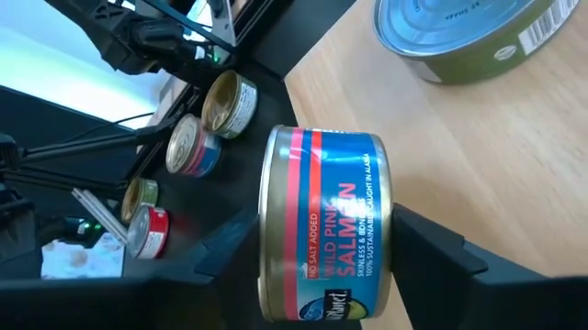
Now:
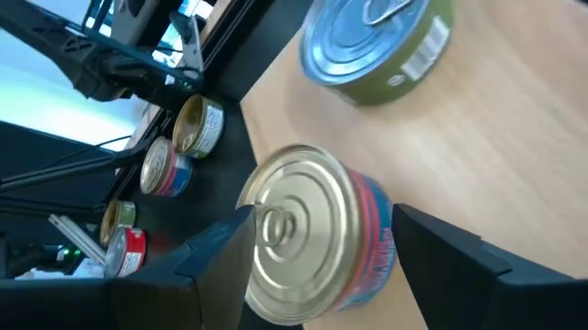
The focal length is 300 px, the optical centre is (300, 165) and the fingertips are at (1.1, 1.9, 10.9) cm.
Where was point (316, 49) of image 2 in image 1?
[396, 12]
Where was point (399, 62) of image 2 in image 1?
[516, 30]
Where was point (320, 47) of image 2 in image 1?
[401, 10]
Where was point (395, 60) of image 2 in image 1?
[513, 27]
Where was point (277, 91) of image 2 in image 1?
[333, 65]
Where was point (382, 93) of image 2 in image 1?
[481, 69]
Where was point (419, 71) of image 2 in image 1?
[536, 41]
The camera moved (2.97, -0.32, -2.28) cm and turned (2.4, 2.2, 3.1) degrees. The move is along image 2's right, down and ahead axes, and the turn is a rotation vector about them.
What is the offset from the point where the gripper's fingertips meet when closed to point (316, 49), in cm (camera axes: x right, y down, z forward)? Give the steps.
In image 1: (396, 12)
Lens distortion: small
Without the rotation = (396, 12) rotated by (-2.4, -2.2, -3.1) degrees = (374, 25)
Disparity in x = 374 − 316 = 58 px
Pixels from centre = 374 − 300 = 74 px
Depth = (focal length × move right − pixels from centre × move ahead) / disparity = (300 × 2.97 − 74 × (-2.28)) / 58 = (891 − (-168.72)) / 58 = 1059.72 / 58 = 18.3 cm
Right of the camera = (x − centre x) × depth / focal length = (316 − 300) × 18.3 / 300 = 1.0 cm
Down from the camera = (y − centre y) × depth / focal length = (49 − 165) × 18.3 / 300 = -7.1 cm
Offset = (right, down, depth) − fingertips = (1.0, -7.1, 18.3) − (1.1, 1.9, 10.9) = (-0.1, -9.0, 7.4) cm
Between the fingers? no
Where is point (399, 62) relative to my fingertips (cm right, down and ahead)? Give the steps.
In image 1: (516, 30)
Lens distortion: small
Without the rotation = (516, 30) rotated by (-2.4, -2.2, -3.1) degrees = (488, 37)
Disparity in x = 488 − 399 = 89 px
Pixels from centre = 488 − 300 = 188 px
Depth = (focal length × move right − pixels from centre × move ahead) / disparity = (300 × 2.97 − 188 × (-2.28)) / 89 = (891 − (-428.64)) / 89 = 1319.64 / 89 = 14.8 cm
Right of the camera = (x − centre x) × depth / focal length = (399 − 300) × 14.8 / 300 = 4.9 cm
Down from the camera = (y − centre y) × depth / focal length = (62 − 165) × 14.8 / 300 = -5.1 cm
Offset = (right, down, depth) − fingertips = (4.9, -5.1, 14.8) − (1.1, 1.9, 10.9) = (3.8, -7.0, 3.9) cm
Between the fingers? no
